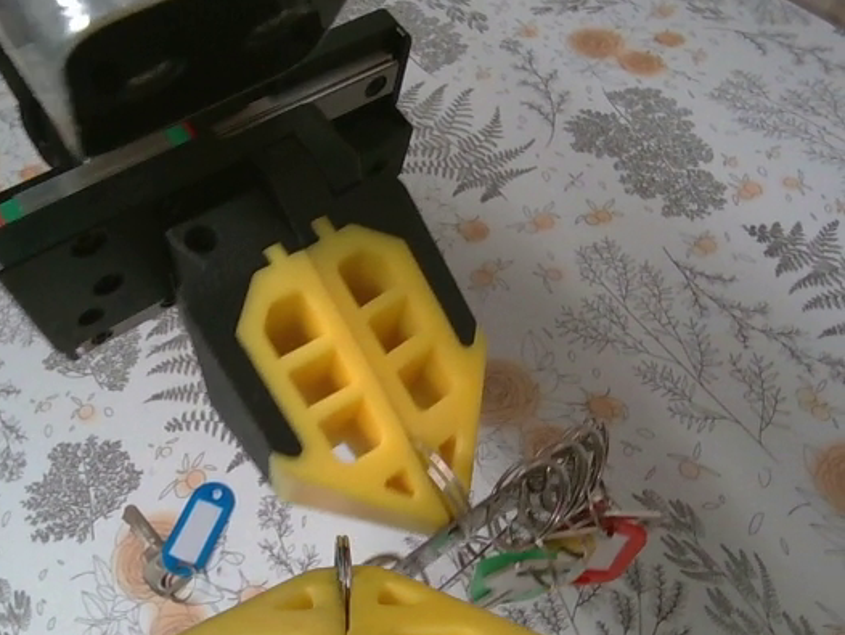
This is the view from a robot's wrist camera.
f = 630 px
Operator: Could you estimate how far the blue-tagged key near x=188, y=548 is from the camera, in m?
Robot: about 0.30 meters
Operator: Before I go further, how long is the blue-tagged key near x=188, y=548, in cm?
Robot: about 5 centimeters
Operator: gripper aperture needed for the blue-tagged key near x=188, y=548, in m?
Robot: about 0.02 meters
